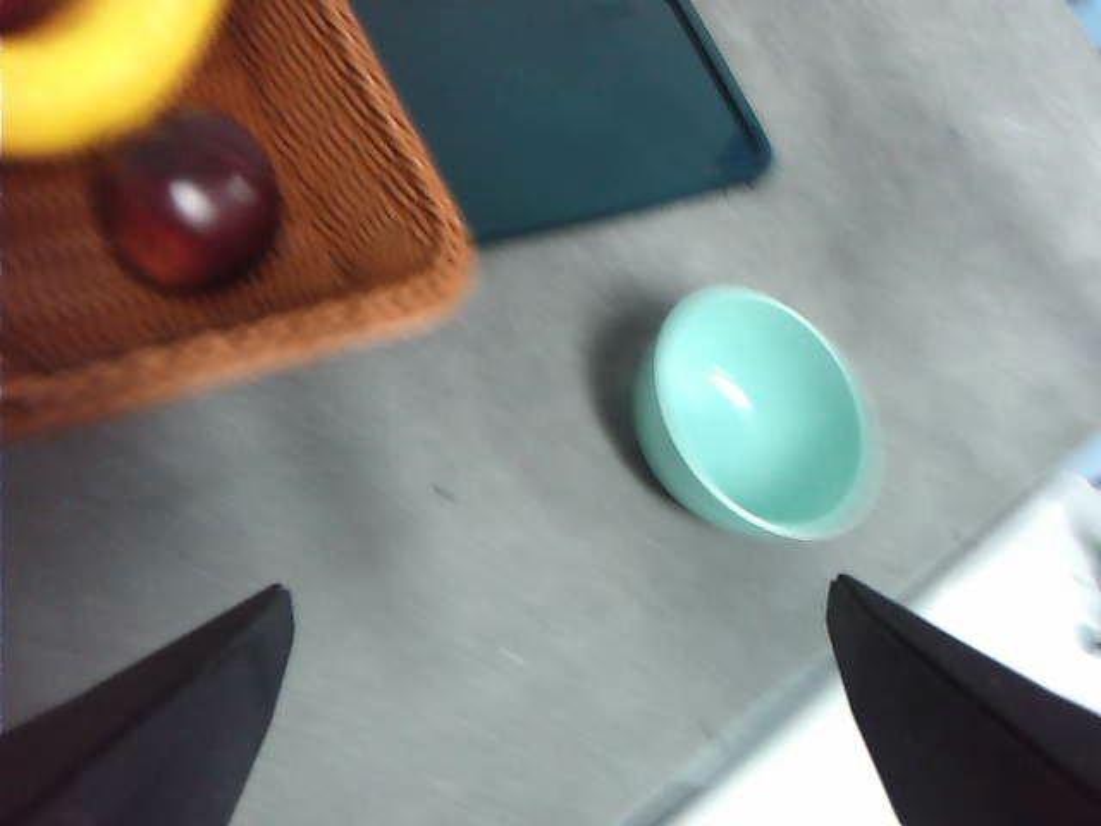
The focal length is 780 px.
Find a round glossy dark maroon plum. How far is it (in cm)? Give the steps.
Position in the image: (190, 198)
Edges: (110, 243), (269, 163)
Apparent size = sqrt((269 - 110)**2 + (243 - 163)**2) = 178 px
Physical size ~ 6.3 cm
Distance from the camera = focal length * physical size / apparent size = 780 * 6.3 / 178 = 27.6 cm
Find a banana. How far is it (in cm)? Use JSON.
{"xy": [90, 73], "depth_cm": 28.0}
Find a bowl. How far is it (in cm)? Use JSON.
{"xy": [750, 408], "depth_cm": 42.5}
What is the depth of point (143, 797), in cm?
8.7
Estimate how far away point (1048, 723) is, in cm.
7.9
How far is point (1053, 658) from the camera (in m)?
0.47
